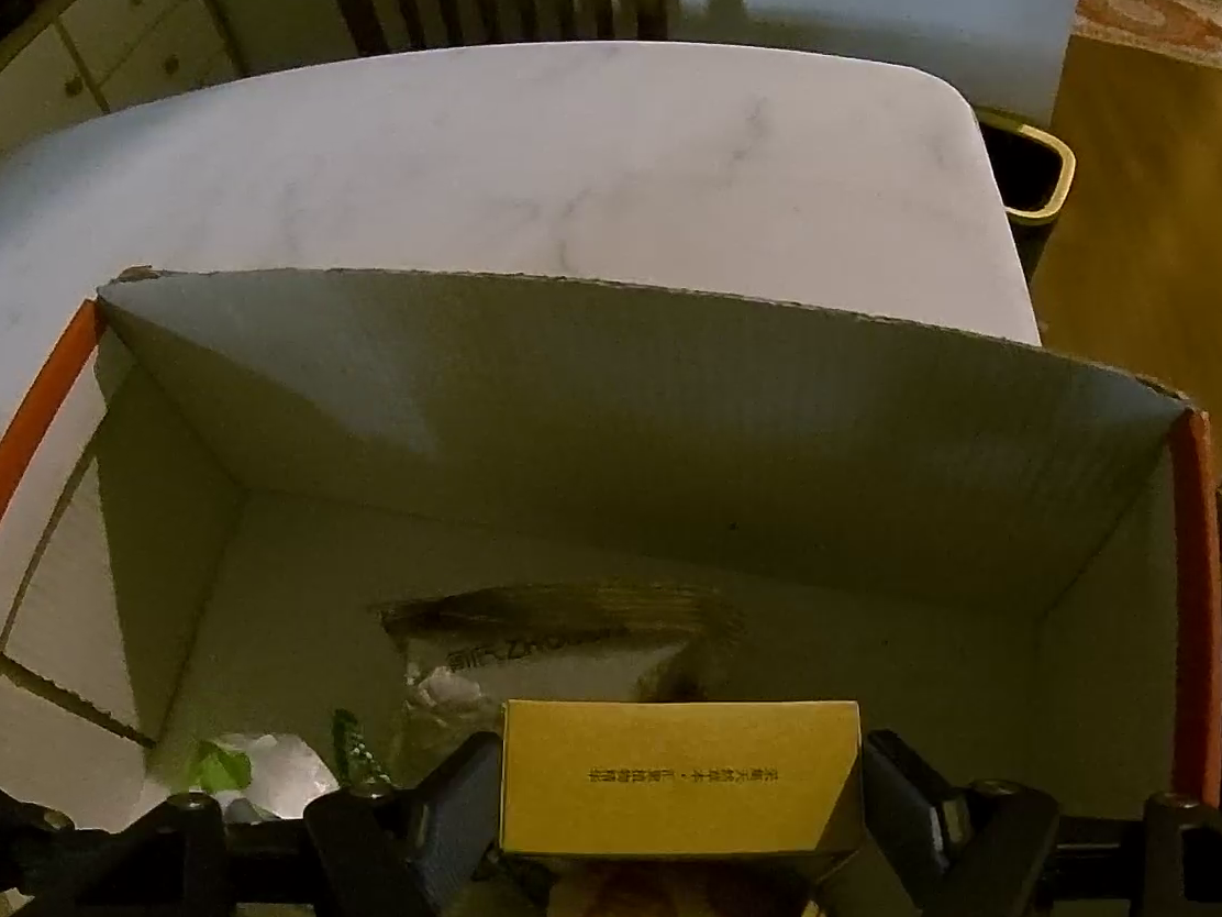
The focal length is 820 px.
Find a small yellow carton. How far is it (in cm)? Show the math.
Position in the image: (680, 787)
Edge pixels: (680, 703), (680, 859)
Apparent size = 859 - 703 = 156 px
True size: about 2.3 cm
Distance from the camera = focal length * true size / apparent size = 820 * 2.3 / 156 = 12.1 cm
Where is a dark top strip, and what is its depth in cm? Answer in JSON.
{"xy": [559, 633], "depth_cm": 19.7}
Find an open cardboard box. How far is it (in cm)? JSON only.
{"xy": [647, 446], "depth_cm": 19.4}
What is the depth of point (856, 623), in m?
0.227
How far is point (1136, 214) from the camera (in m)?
1.352
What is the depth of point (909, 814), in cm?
10.0
